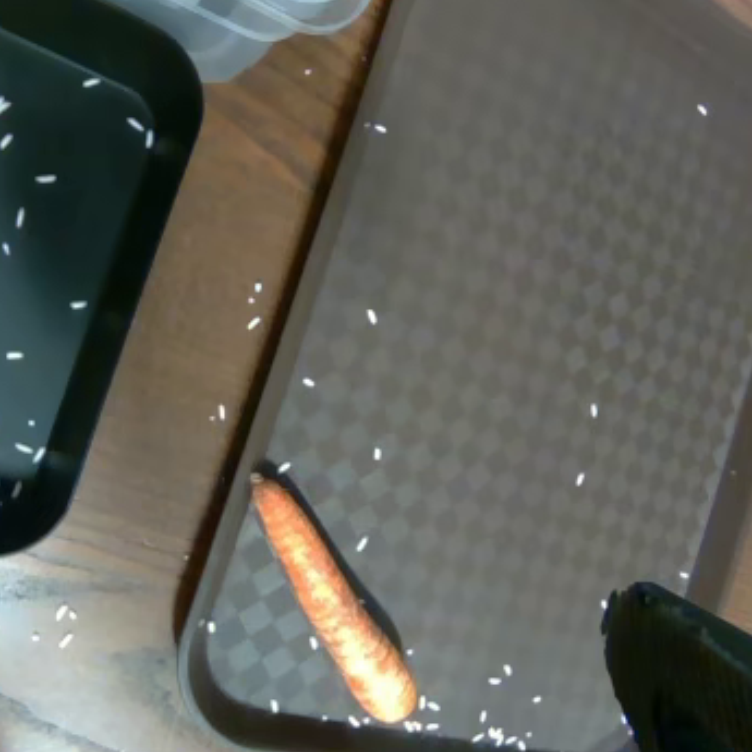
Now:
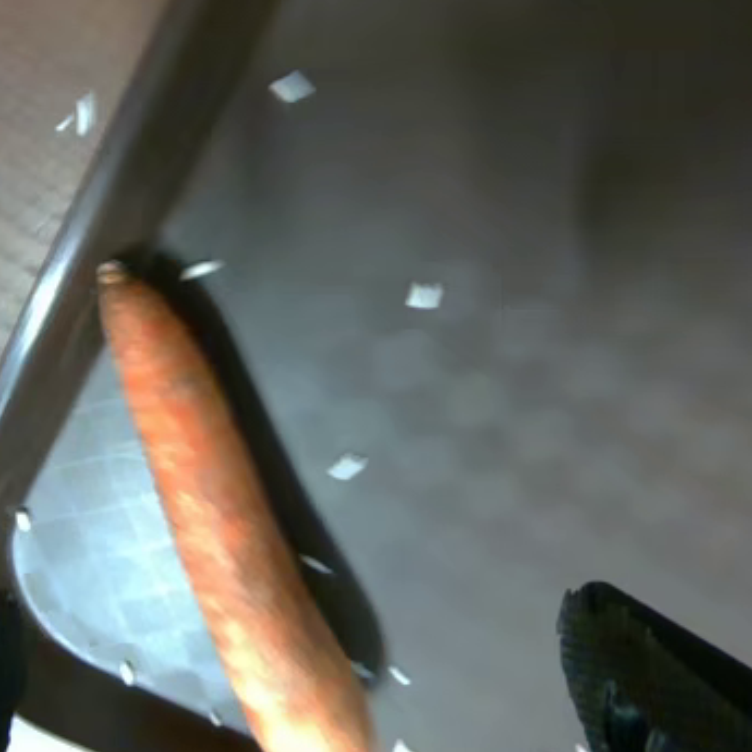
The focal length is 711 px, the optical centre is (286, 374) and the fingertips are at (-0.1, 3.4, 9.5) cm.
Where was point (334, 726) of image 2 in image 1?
[399, 670]
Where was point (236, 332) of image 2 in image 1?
[305, 491]
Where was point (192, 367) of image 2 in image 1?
[298, 511]
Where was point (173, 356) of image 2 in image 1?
[290, 508]
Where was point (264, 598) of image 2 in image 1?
[354, 611]
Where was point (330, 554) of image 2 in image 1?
[364, 592]
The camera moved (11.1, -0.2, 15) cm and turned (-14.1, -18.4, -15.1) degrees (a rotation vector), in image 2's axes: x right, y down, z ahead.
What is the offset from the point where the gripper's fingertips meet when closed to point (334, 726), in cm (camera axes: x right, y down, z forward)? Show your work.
In image 1: (399, 670)
Lens distortion: small
With the camera's turn undone = (399, 670) rotated by (14.1, 18.4, 15.1) degrees = (570, 547)
Parallax in x = 570 − 334 = 236 px
Pixels from centre = 570 − 286 = 284 px
Depth = (focal length × move right − pixels from centre × move ahead) / parallax = (711 × 11.1 − 284 × 15) / 236 = (7892.1 − 4260) / 236 = 3632.1 / 236 = 15.4 cm
Right of the camera = (x − centre x) × depth / focal length = (334 − 286) × 15.4 / 711 = 1.0 cm
Down from the camera = (y − centre y) × depth / focal length = (726 − 374) × 15.4 / 711 = 7.6 cm
Offset = (right, down, depth) − fingertips = (1.0, 7.6, 15.4) − (-0.1, 3.4, 9.5) = (1.1, 4.2, 5.9) cm
Is that point where the fingertips would close? no
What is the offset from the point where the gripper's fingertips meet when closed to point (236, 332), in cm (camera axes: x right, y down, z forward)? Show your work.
In image 1: (305, 491)
Lens distortion: small
With the camera's turn undone = (305, 491) rotated by (14.1, 18.4, 15.1) degrees = (531, 349)
Parallax in x = 531 − 236 = 295 px
Pixels from centre = 531 − 286 = 245 px
Depth = (focal length × move right − pixels from centre × move ahead) / parallax = (711 × 11.1 − 245 × 15) / 295 = (7892.1 − 3675) / 295 = 4217.1 / 295 = 14.3 cm
Right of the camera = (x − centre x) × depth / focal length = (236 − 286) × 14.3 / 711 = -1.0 cm
Down from the camera = (y − centre y) × depth / focal length = (332 − 374) × 14.3 / 711 = -0.8 cm
Offset = (right, down, depth) − fingertips = (-1.0, -0.8, 14.3) − (-0.1, 3.4, 9.5) = (-0.9, -4.2, 4.8) cm
Is that point where the fingertips would close? no
